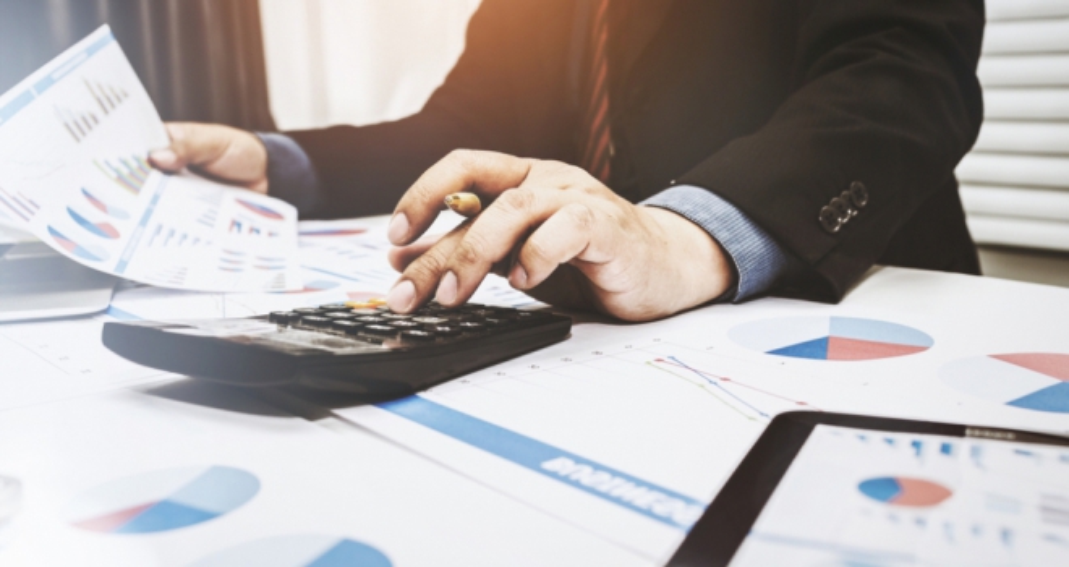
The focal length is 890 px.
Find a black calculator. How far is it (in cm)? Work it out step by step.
Position in the image: (340, 345)
Edge pixels: (110, 349), (567, 336)
Size in pixels = √((567 - 110)² + (349 - 336)²) = 457 px
Real size ≈ 18.0 cm
Depth = focal length · real size / size in pixels = 890 · 18.0 / 457 = 35.1 cm
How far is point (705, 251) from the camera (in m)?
0.508
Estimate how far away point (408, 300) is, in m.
0.415
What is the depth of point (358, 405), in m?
0.335
